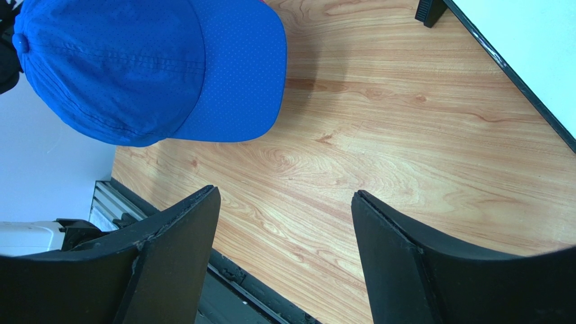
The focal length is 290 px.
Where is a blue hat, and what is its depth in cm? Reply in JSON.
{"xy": [150, 70], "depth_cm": 26.5}
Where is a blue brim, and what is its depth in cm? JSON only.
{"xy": [232, 116], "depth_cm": 31.3}
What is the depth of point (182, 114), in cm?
30.8
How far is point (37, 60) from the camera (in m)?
0.241
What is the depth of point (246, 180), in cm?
42.2
